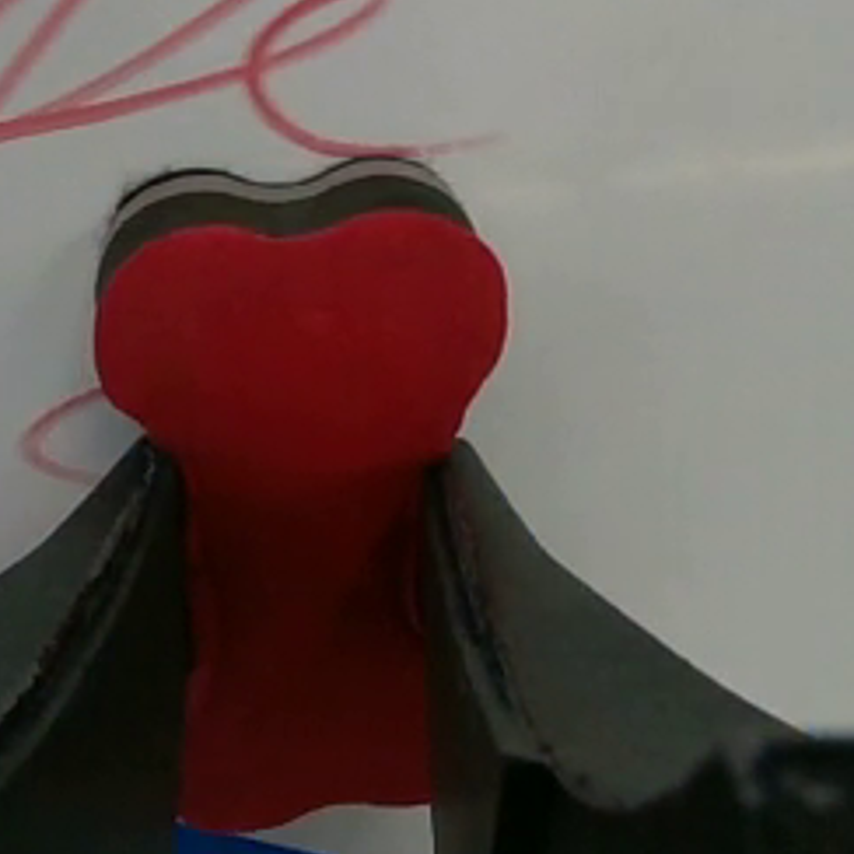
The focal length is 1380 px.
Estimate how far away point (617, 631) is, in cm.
9.4
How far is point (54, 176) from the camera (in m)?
0.141
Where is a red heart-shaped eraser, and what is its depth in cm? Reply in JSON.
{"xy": [299, 334], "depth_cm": 13.0}
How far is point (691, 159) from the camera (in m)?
0.148
